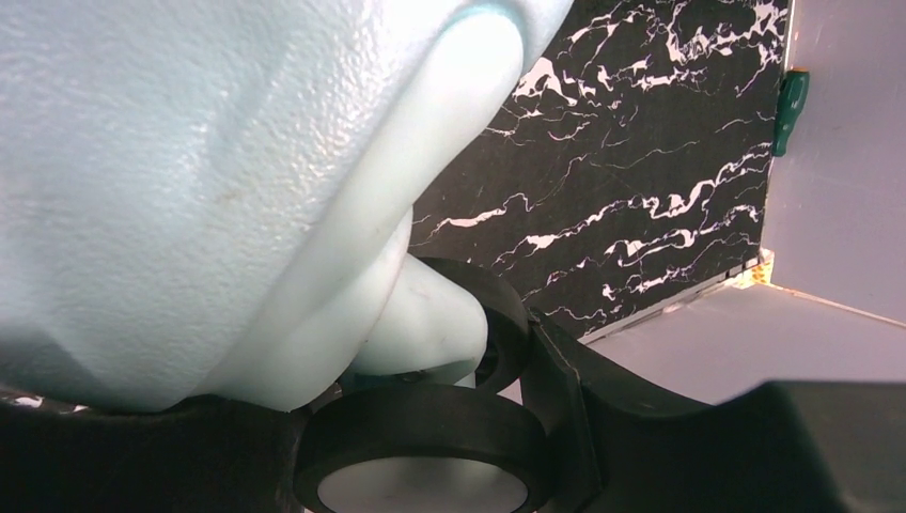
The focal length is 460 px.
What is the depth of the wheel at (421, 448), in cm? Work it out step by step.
True size ≈ 5.0 cm
Edge pixels: (299, 448), (546, 448)
Apparent size = 546 - 299 = 247 px
Distance from the camera = focal length · true size / apparent size = 460 · 5.0 / 247 = 9.3 cm
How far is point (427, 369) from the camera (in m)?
0.101
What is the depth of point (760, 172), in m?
0.488
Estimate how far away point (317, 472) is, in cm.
9.1
